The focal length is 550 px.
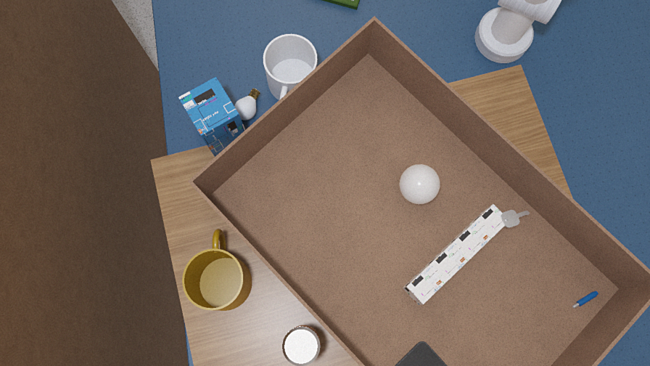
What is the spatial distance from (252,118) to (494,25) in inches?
18.04

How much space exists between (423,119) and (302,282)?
357 millimetres

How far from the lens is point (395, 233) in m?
0.93

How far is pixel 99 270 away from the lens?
1044 millimetres

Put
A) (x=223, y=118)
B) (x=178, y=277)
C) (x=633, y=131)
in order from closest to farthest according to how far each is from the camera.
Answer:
(x=223, y=118) < (x=178, y=277) < (x=633, y=131)

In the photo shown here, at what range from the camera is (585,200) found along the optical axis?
94.7cm

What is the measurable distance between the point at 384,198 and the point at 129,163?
70.9 cm

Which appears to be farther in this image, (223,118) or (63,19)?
(63,19)

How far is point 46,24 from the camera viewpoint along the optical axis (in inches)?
38.38

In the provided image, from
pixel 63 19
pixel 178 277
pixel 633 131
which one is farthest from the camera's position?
pixel 63 19

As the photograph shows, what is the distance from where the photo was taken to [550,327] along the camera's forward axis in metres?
0.89

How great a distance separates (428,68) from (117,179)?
0.75m

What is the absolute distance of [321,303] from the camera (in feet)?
2.95

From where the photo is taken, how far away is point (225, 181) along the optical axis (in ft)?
3.10

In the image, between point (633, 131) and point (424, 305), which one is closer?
point (424, 305)

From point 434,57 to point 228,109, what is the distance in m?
0.40

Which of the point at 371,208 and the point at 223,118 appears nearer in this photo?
the point at 223,118

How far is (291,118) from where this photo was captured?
3.129ft

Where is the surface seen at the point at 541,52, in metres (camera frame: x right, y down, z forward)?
(0.401, -0.241, 1.011)

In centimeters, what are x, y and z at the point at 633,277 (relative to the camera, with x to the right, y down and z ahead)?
(47.6, 14.6, 84.3)

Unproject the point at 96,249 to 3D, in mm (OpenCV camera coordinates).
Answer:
(-437, 127, 1046)

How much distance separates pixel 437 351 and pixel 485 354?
77 millimetres

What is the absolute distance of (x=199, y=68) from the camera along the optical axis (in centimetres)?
99.7
